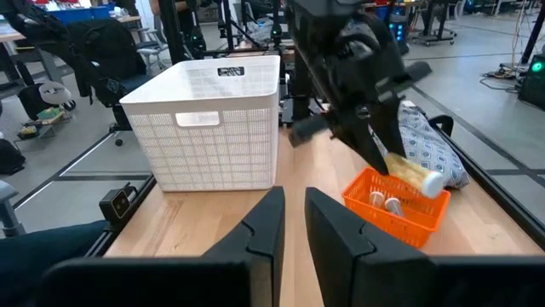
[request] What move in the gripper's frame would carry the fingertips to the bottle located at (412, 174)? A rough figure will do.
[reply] Right: 0.14 metres, down: 0.07 metres and forward: 0.18 metres.
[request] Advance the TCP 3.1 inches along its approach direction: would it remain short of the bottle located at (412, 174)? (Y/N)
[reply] Y.
